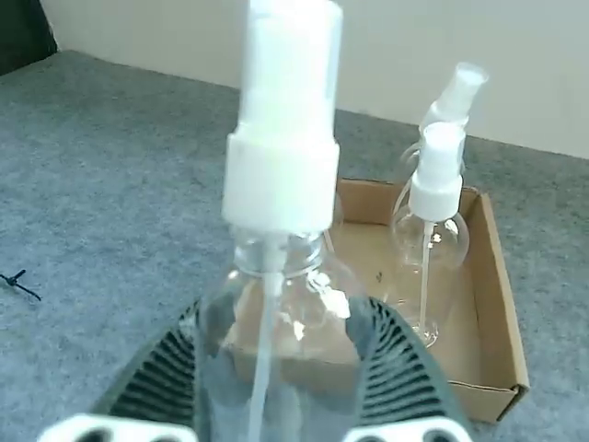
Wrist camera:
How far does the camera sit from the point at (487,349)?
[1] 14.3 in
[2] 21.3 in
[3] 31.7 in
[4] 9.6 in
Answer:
4
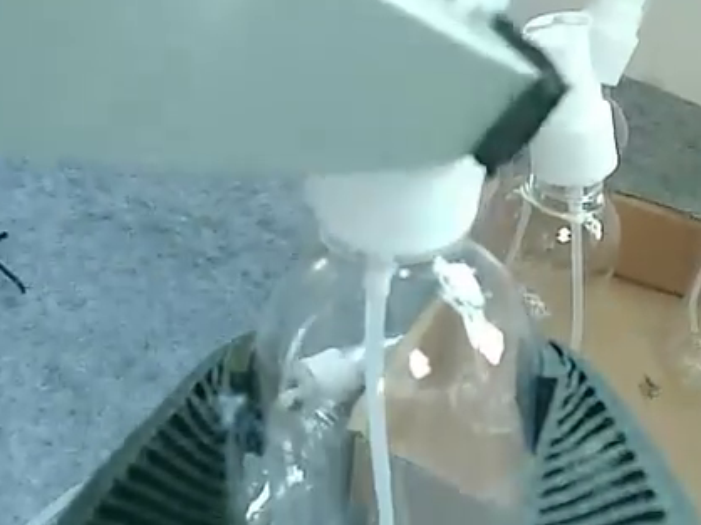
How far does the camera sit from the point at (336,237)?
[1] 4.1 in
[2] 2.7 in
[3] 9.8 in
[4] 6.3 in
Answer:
1
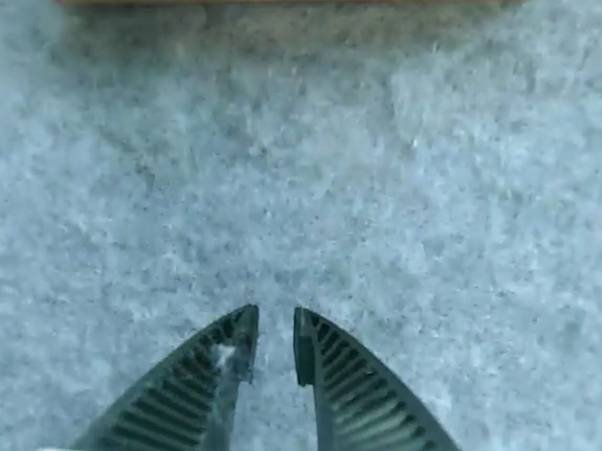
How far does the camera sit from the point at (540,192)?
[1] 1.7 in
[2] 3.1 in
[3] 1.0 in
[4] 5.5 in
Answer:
4
